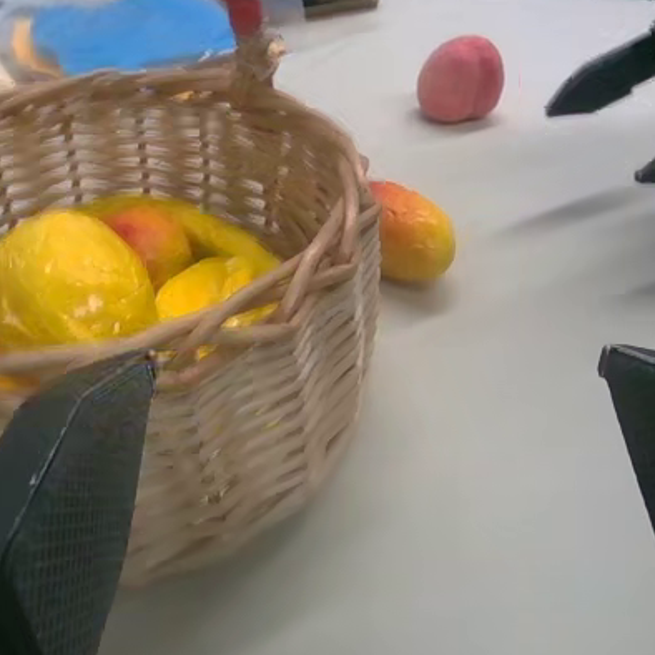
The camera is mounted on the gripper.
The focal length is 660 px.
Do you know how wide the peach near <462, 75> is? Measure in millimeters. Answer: 61 millimeters.
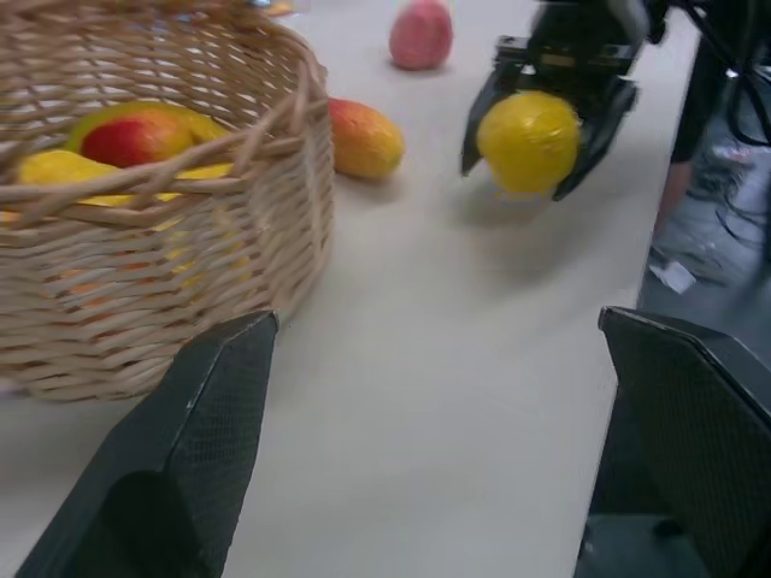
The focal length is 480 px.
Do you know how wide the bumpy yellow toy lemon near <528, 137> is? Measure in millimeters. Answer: 52 millimeters.
